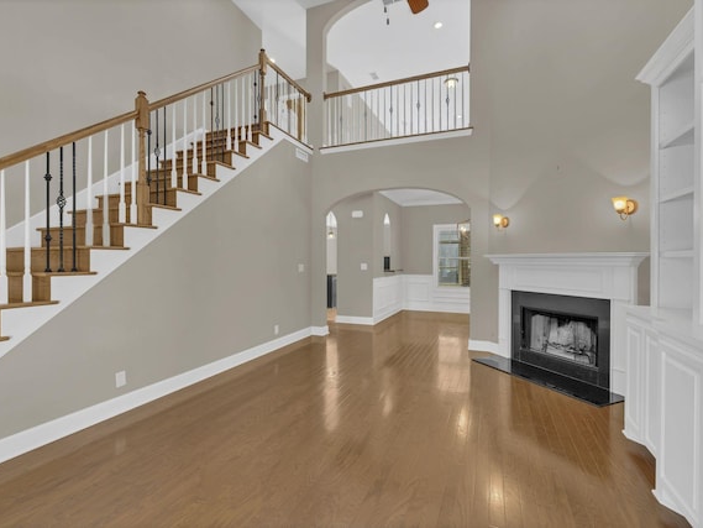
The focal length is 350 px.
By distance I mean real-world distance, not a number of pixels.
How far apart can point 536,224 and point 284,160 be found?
3533 mm

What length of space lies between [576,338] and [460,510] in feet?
10.0

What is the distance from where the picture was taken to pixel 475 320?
496 cm

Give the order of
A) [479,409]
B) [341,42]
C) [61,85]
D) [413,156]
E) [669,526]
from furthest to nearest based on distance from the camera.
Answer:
[341,42] → [413,156] → [61,85] → [479,409] → [669,526]

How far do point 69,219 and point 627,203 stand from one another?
5603mm

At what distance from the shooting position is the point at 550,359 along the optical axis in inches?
164

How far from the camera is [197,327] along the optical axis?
3.70 m

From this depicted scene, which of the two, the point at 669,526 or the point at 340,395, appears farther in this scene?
the point at 340,395

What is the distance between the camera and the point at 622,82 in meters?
3.55

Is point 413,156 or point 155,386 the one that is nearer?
point 155,386

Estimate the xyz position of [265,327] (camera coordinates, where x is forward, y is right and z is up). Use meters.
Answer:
(4.77, -1.17, -0.85)

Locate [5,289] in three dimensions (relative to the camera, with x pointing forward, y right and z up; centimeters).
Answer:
(225, -221, -17)

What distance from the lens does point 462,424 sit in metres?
2.75

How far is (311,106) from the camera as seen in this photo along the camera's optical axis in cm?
601

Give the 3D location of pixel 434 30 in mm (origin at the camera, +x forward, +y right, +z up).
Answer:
(6537, 1529, 4316)

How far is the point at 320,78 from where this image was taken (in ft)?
19.7

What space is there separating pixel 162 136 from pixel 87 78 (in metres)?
1.24

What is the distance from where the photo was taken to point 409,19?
20.5 ft

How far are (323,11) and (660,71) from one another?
5461mm

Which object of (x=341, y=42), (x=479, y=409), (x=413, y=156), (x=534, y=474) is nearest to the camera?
(x=534, y=474)

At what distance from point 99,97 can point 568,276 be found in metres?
5.62

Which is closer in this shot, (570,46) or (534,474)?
(534,474)

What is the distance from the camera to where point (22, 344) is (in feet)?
7.47
